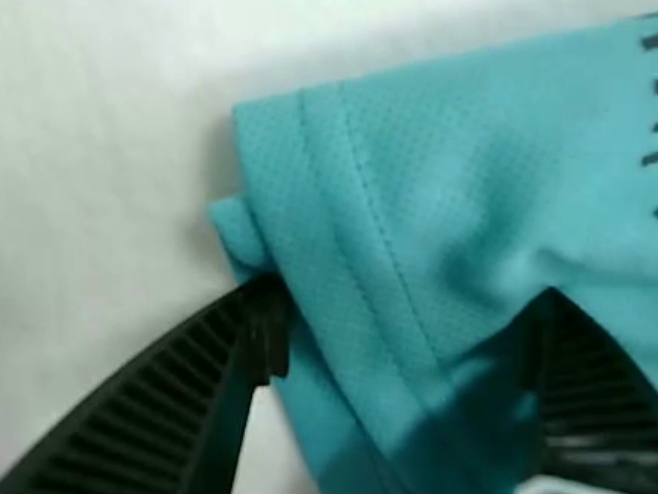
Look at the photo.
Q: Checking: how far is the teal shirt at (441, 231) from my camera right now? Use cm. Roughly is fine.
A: 11 cm
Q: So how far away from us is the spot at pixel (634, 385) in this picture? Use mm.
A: 92 mm
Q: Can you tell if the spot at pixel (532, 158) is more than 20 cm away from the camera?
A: No
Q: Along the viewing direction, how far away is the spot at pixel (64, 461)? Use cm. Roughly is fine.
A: 8 cm
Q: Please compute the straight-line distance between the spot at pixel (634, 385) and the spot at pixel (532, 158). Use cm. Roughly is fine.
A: 3 cm
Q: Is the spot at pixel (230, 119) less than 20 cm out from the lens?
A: Yes
